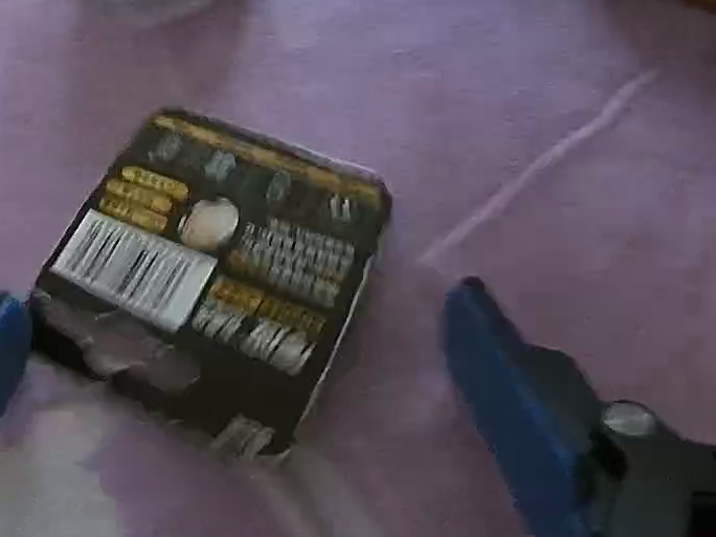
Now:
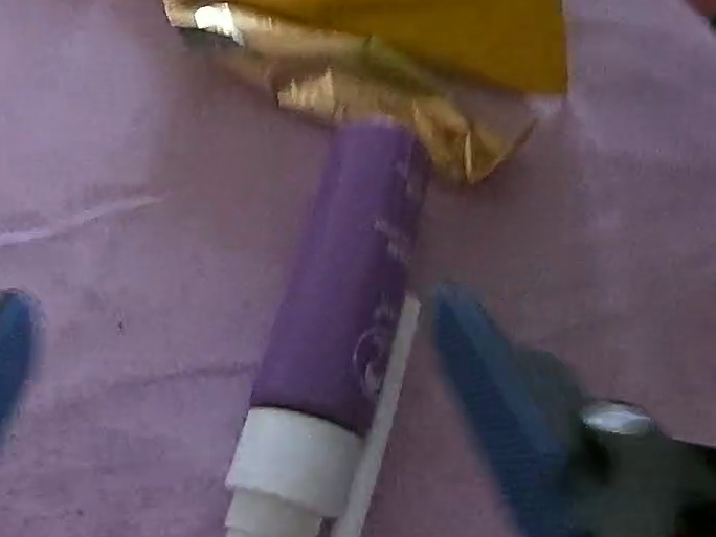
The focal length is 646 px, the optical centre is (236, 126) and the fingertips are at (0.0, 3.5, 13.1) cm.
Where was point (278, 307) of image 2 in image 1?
out of view
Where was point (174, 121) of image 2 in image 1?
[616, 14]
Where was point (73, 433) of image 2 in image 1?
out of view
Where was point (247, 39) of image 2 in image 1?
out of view
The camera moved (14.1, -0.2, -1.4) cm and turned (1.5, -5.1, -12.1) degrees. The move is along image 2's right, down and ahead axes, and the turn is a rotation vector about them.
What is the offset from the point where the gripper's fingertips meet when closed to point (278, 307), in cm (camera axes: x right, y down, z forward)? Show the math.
Match in image 1: out of view, so can't triangulate
Depth by eye ≈ 13.4 cm
Right of the camera = (x - centre x) × depth / focal length = (278 - 236) × 13.4 / 646 = 0.9 cm
Down from the camera = (y - centre y) × depth / focal length = (307 - 126) × 13.4 / 646 = 3.8 cm
Offset = (right, down, depth) - fingertips = (0.9, 3.8, 13.4) - (0.0, 3.5, 13.1) = (0.9, 0.3, 0.3) cm
Would the fingertips close on that exact spot? yes
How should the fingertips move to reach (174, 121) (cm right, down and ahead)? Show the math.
Match in image 1: (616, 14)
Lens distortion: too large to triangulate
Depth by eye ≈ 16.3 cm
Right of the camera = (x - centre x) × depth / focal length = (174 - 236) × 16.3 / 646 = -1.6 cm
Down from the camera = (y - centre y) × depth / focal length = (121 - 126) × 16.3 / 646 = -0.1 cm
Offset = (right, down, depth) - fingertips = (-1.6, -0.1, 16.3) - (0.0, 3.5, 13.1) = (-1.6, -3.6, 3.2) cm
Would the fingertips close on that exact spot? no
